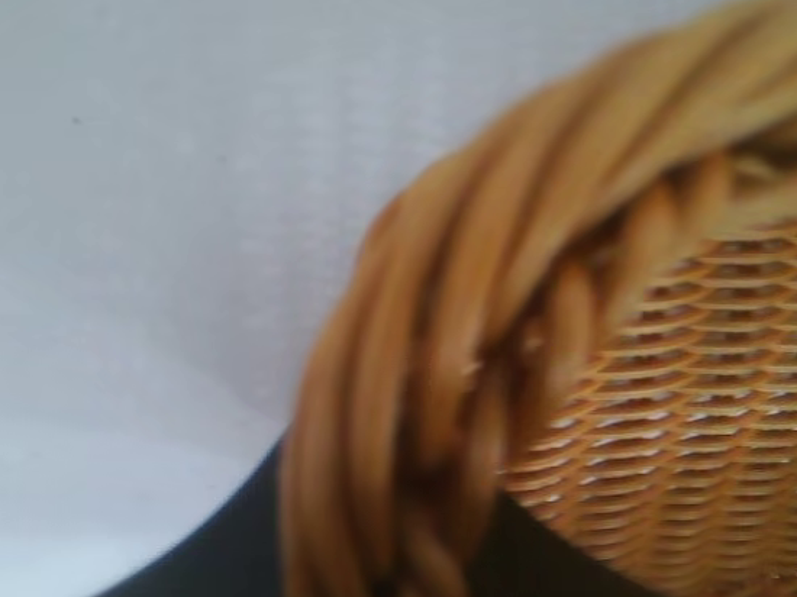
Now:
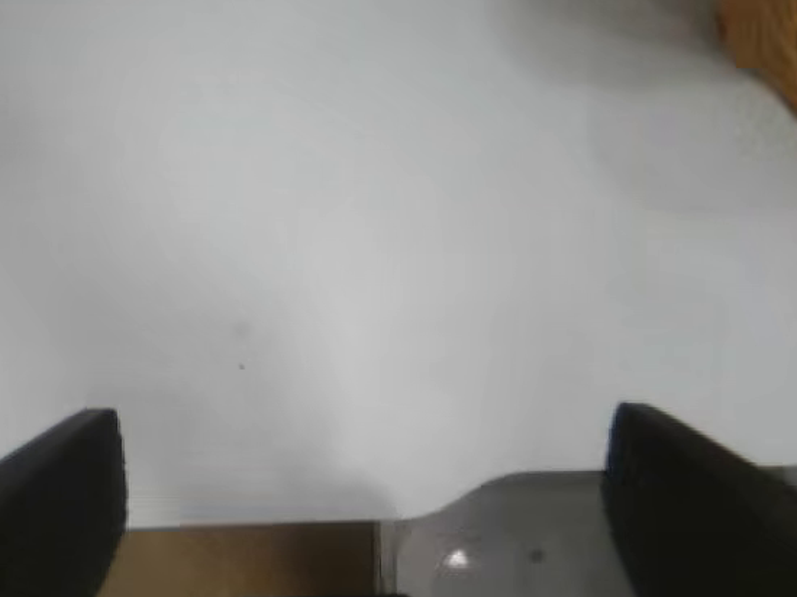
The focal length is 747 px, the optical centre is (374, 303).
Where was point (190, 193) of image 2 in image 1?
out of view
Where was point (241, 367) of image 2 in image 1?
out of view
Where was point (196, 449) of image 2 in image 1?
out of view
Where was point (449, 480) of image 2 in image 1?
out of view
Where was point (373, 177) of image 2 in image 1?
out of view
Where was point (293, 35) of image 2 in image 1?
out of view
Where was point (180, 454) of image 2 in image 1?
out of view
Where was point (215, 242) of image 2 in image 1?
out of view
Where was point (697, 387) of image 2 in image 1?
out of view
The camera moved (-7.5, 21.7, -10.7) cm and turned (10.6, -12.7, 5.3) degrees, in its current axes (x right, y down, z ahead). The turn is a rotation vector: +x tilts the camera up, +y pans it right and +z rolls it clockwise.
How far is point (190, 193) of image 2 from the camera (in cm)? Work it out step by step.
Match in image 1: out of view, so can't triangulate
Depth ≈ 31.7 cm
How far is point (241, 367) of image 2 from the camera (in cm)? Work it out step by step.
Match in image 1: out of view, so can't triangulate
Depth ≈ 33.1 cm
